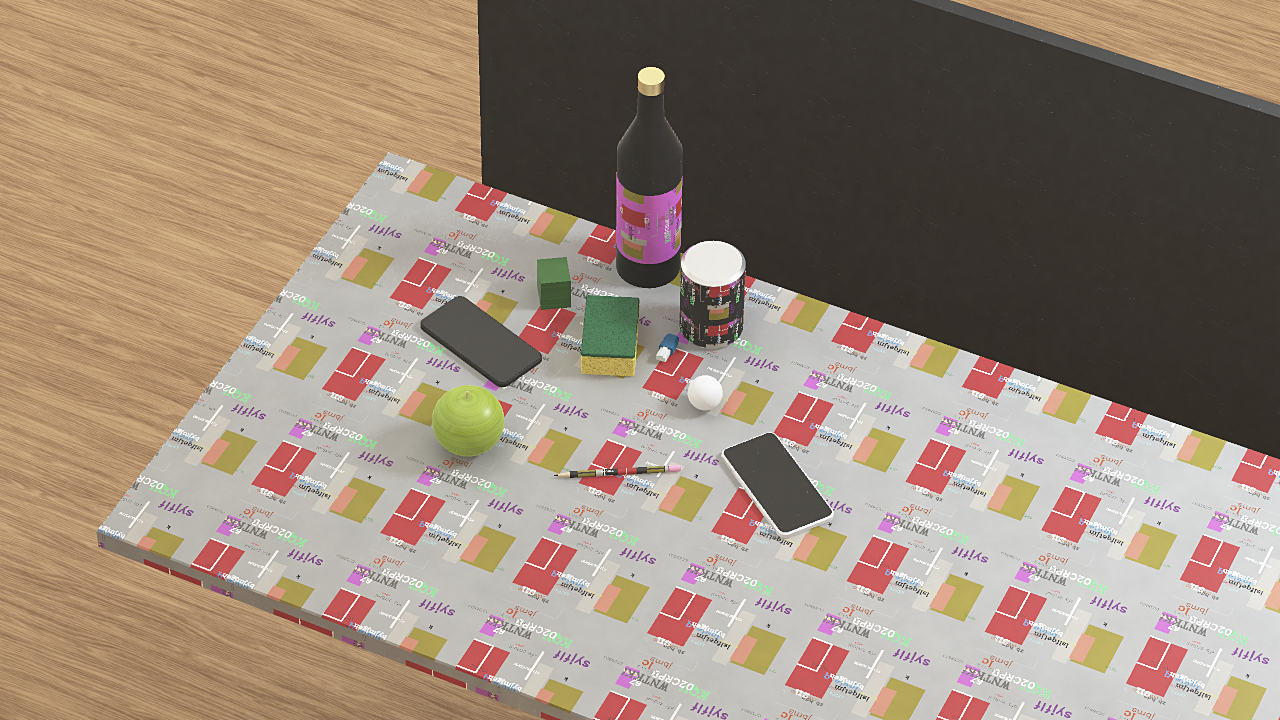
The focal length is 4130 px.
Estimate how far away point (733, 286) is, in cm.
471.4
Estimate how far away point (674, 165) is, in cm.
472.4
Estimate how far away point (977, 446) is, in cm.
467.9
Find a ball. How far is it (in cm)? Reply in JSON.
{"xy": [705, 392], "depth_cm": 468.5}
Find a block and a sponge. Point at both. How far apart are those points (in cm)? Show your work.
Block: at (553, 283), depth ≈ 479.3 cm
Sponge: at (610, 335), depth ≈ 474.4 cm
Offset across the image ≈ 9.0 cm
Depth offset = 479.3 − 474.4 = 4.9 cm
Total distance = √(offset across the image² + depth offset²) = √(9.0² + 4.9²) = 10.2 cm
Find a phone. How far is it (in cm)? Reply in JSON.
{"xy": [777, 485], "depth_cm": 462.3}
